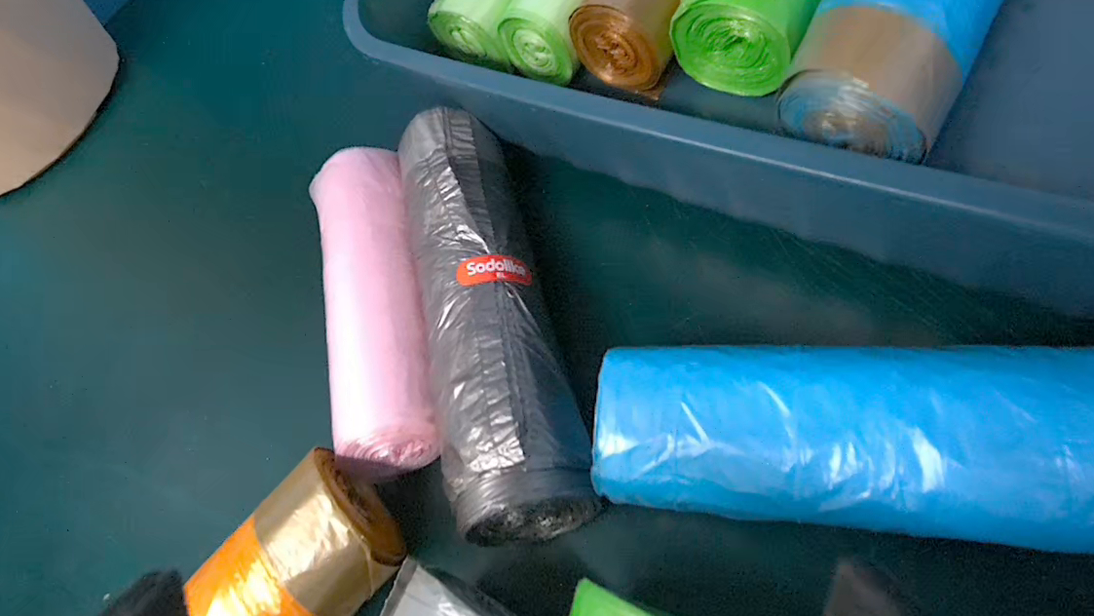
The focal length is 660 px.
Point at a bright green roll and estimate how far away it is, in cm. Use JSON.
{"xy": [747, 10], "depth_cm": 22.5}
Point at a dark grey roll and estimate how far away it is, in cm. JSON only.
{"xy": [490, 318], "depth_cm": 21.6}
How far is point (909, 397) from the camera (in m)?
0.158
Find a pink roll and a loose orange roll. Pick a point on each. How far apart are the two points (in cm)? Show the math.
Pink roll: pixel (373, 309), depth ≈ 24.9 cm
Loose orange roll: pixel (274, 602), depth ≈ 20.4 cm
Gap in the image plane ≈ 8.5 cm
Depth gap = 24.9 − 20.4 = 4.5 cm
Total distance = √(gap in the image plane² + depth gap²) = √(8.5² + 4.5²) = 9.6 cm
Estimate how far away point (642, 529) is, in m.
0.206
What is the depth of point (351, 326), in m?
0.248
